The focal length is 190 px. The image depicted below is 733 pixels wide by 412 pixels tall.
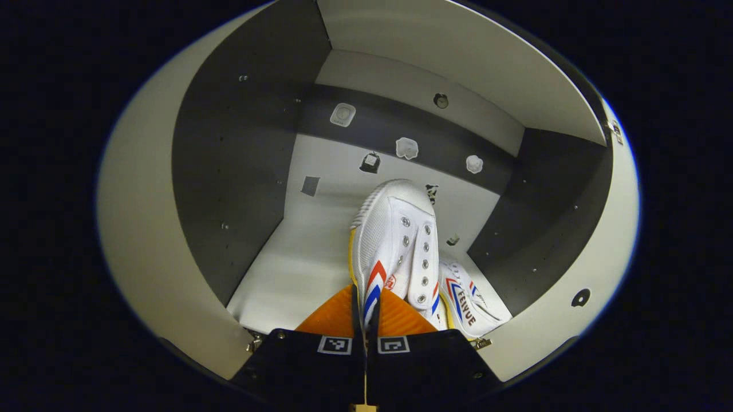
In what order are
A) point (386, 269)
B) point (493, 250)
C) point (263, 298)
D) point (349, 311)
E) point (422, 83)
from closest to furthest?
point (349, 311)
point (386, 269)
point (263, 298)
point (422, 83)
point (493, 250)

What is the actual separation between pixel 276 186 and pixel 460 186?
36.4 centimetres

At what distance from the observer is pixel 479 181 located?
352mm

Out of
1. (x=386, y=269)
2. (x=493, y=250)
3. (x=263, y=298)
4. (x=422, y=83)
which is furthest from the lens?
(x=493, y=250)

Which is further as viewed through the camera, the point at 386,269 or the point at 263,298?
the point at 263,298

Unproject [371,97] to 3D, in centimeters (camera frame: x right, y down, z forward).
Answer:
(0.9, -22.5, 27.0)

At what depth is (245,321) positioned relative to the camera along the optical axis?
142 mm

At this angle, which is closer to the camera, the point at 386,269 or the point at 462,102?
the point at 386,269

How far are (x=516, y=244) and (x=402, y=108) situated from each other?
39.1cm

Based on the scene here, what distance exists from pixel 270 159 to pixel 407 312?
253 mm

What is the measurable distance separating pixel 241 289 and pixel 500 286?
1.592 ft

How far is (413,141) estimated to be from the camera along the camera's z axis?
31.3cm

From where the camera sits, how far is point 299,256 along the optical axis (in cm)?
28.9

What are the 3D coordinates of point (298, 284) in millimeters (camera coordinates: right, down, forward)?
(-100, 125, 234)

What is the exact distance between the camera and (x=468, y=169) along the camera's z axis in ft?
1.11

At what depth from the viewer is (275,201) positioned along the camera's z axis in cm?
29.9

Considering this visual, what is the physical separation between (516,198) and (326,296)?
44.3 cm

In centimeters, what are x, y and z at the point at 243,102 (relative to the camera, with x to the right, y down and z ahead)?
(-10.6, -10.4, 10.4)

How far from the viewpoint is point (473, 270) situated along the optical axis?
1.219ft

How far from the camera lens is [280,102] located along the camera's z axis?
17.6 centimetres

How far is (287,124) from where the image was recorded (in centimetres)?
23.3

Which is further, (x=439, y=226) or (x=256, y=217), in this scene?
(x=439, y=226)

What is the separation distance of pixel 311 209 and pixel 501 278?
46.0 centimetres
